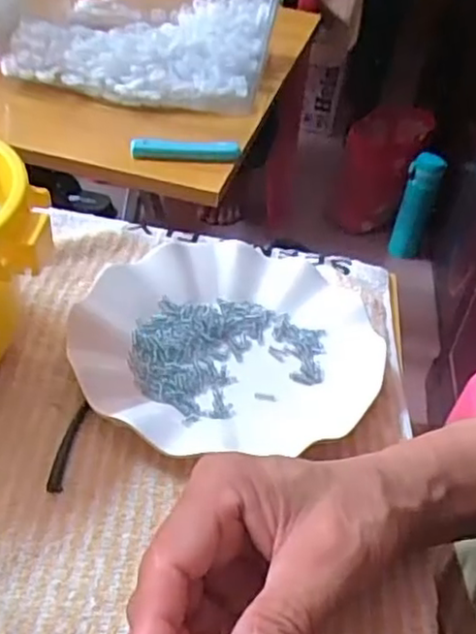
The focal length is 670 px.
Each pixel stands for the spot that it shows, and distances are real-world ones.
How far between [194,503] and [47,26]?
2.020 feet

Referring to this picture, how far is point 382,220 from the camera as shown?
5.061ft

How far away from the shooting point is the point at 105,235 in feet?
1.625

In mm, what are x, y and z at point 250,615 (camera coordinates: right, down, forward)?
(4, 101, 225)

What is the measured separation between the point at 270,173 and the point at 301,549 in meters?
1.353

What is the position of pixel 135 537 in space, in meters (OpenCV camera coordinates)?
(-0.049, 0.104, 0.316)

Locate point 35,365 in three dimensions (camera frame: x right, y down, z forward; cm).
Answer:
(-11.8, 2.9, 39.5)

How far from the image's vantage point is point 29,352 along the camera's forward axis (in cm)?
40.1

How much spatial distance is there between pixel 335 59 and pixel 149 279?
145.9 centimetres

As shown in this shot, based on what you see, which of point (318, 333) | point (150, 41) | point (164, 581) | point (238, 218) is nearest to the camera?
point (164, 581)

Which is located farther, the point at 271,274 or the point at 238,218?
the point at 238,218

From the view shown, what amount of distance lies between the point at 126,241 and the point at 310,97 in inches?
55.73

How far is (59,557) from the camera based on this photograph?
11.99 inches

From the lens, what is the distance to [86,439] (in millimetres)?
355

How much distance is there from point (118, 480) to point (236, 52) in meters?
0.567

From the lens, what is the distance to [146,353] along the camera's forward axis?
0.400 m

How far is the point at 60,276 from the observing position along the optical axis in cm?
46.1

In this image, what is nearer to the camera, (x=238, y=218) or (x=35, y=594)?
(x=35, y=594)

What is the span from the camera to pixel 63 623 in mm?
282

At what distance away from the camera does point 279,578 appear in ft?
0.759

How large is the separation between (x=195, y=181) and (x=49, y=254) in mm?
176

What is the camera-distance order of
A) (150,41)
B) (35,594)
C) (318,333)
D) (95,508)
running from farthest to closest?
(150,41)
(318,333)
(95,508)
(35,594)

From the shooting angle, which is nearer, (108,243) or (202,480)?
(202,480)
